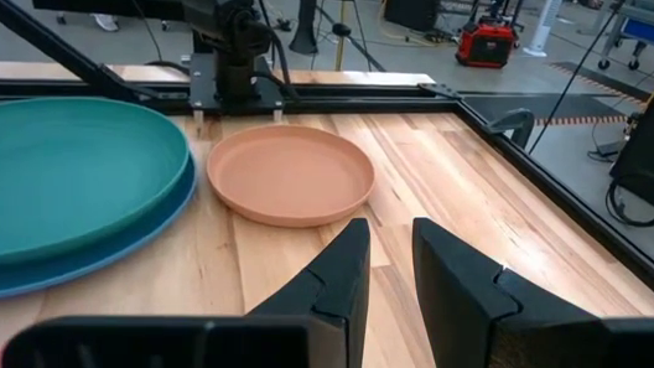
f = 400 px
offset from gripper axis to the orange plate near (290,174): left: 9.1 centimetres and down: 12.0 centimetres
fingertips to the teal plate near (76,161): 43.4 centimetres
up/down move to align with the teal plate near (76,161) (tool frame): down: 8.9 centimetres
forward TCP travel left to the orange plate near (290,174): 33.9 centimetres
